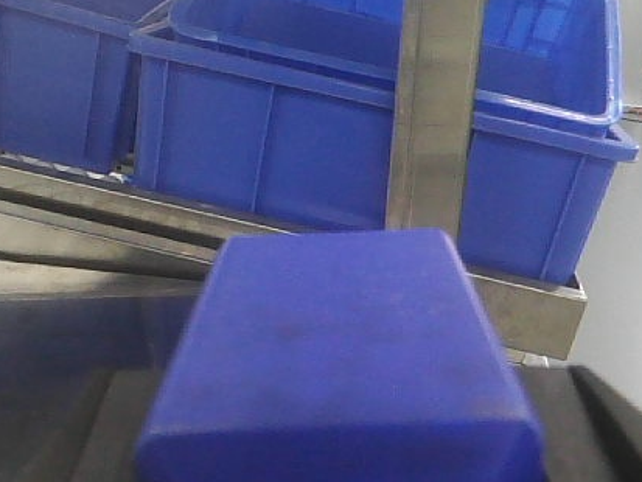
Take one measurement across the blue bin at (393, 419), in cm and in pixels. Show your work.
Physical size ≈ 3.8 cm
Edges: (148, 419), (537, 419)
Size in pixels = 537 - 148 = 389 px
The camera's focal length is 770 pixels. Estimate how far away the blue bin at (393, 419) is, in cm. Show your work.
Distance from the camera = focal length × physical size / size in pixels = 770 × 3.8 / 389 = 7.5 cm
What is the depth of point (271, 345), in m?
0.087
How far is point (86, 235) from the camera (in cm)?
69.8
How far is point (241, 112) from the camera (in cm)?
70.8
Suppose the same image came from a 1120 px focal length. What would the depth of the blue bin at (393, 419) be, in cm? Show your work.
Distance from the camera = focal length × physical size / size in pixels = 1120 × 3.8 / 389 = 10.9 cm
